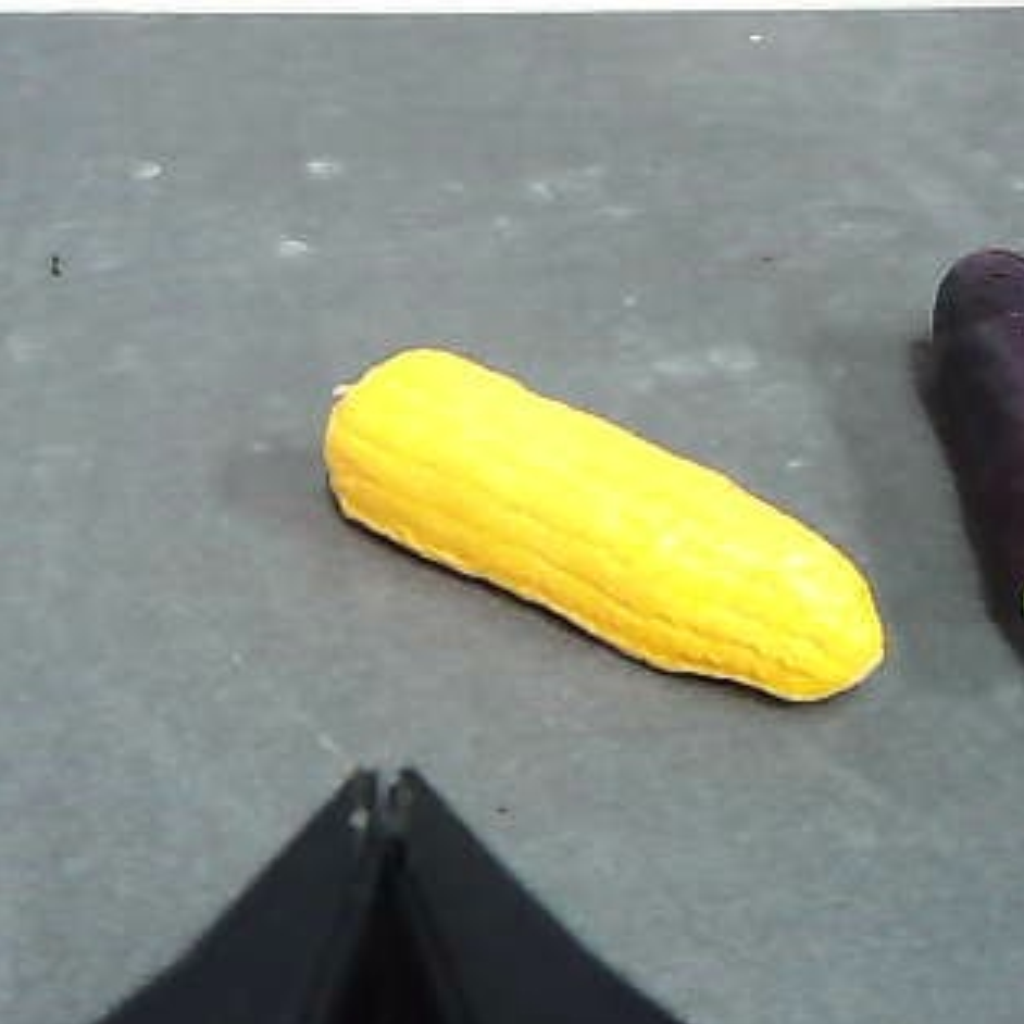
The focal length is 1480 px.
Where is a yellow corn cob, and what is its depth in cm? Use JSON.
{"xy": [500, 484], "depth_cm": 32.0}
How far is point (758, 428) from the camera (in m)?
0.406
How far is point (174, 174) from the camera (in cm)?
53.7
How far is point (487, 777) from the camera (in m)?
0.291
